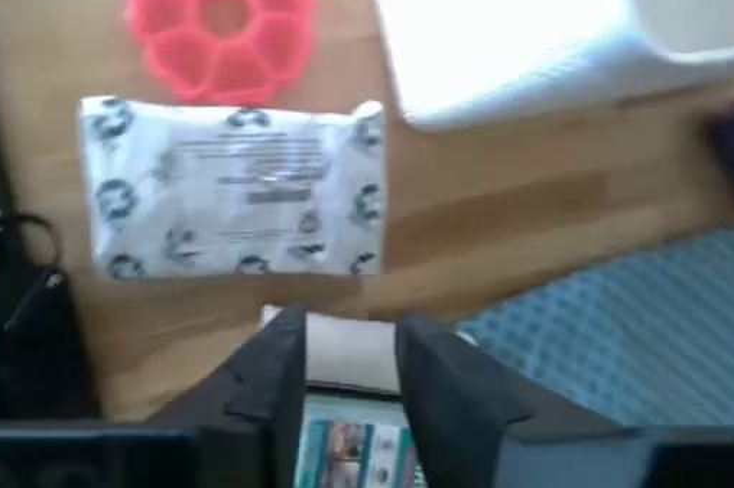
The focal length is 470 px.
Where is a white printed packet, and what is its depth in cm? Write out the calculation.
Position in the image: (234, 185)
Opposite edges: (85, 188), (385, 188)
Size in the image = 385 - 85 = 300 px
Actual size ≈ 18.4 cm
Distance from the camera = focal length * actual size / size in the image = 470 * 18.4 / 300 = 28.8 cm
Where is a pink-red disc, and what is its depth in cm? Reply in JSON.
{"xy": [221, 25], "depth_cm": 31.5}
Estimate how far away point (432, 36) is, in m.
0.270
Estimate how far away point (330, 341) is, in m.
0.312
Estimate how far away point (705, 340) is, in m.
0.388
